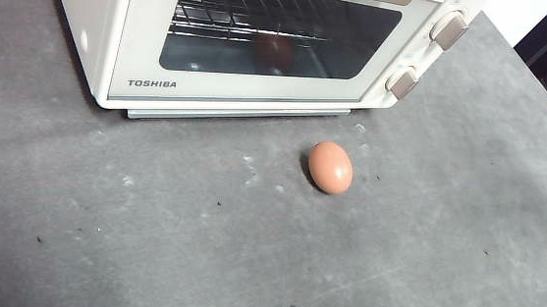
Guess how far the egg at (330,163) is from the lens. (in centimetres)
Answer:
46.9
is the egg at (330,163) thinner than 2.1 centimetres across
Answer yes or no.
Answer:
No
